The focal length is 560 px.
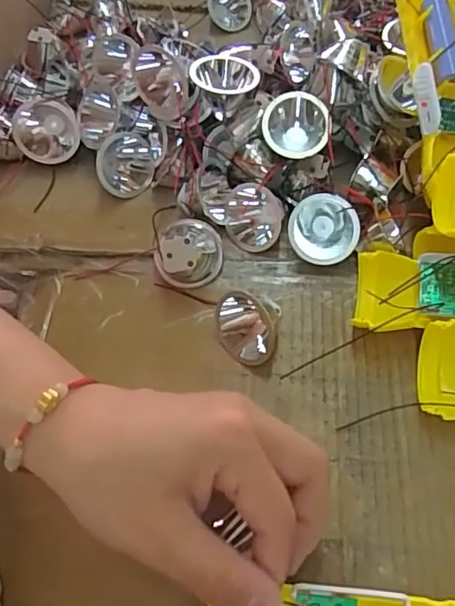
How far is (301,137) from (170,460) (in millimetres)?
240

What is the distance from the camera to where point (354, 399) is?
1.035 ft

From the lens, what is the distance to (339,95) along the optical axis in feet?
1.13

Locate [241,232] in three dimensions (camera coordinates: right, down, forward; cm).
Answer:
(1.2, -4.8, 35.5)

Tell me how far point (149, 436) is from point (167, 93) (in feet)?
0.75

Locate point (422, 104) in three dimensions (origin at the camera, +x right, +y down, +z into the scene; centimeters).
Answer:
(11.7, -11.9, 31.0)

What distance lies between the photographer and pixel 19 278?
1.223 feet

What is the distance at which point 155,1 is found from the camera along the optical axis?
20.23 inches

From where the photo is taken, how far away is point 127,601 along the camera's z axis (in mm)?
280

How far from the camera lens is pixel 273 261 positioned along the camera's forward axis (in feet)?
1.19

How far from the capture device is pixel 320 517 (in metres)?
0.25

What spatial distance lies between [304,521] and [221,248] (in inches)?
6.95

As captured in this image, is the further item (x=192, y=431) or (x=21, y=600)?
(x=21, y=600)

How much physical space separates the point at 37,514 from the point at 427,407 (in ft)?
0.68

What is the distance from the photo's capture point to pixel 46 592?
28.5 cm

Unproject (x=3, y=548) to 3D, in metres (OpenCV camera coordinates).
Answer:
(-0.106, 0.116, 0.297)

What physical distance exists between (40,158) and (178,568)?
277 millimetres

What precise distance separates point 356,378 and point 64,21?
37.8 centimetres

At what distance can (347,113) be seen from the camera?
1.218 feet
